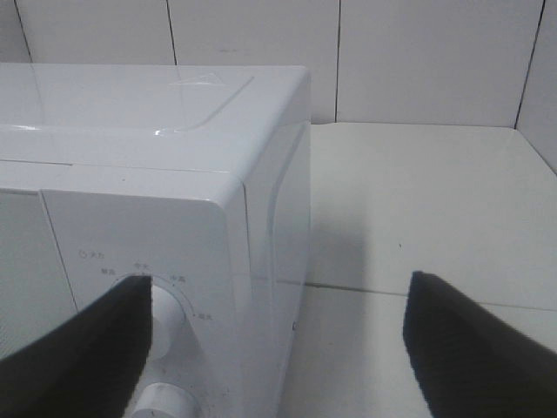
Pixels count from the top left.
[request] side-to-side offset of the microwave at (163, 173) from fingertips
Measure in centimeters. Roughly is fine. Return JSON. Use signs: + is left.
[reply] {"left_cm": 6}
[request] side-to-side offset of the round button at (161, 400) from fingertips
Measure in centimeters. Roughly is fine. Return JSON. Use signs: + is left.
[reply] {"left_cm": 6}
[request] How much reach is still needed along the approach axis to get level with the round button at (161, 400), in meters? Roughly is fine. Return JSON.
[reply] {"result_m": 0.09}
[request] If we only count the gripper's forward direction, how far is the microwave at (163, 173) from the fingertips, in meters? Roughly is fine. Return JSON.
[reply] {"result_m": 0.11}
